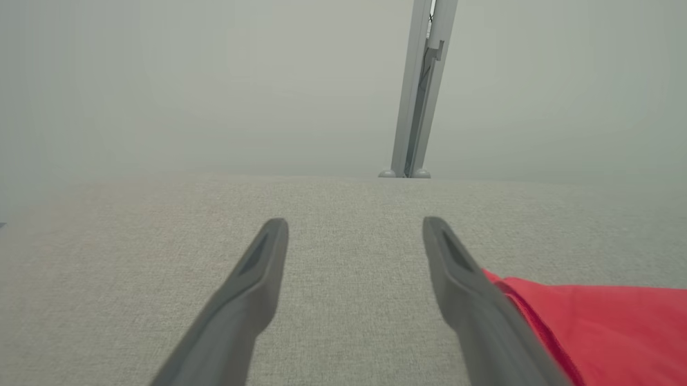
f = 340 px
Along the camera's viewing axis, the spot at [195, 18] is 606 mm out.
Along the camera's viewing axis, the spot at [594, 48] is 620 mm out.
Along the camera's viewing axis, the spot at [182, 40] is 624 mm out.
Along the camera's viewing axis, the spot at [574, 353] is 169 mm out.
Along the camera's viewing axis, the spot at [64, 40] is 622 mm out.
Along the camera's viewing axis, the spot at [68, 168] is 758 mm out.
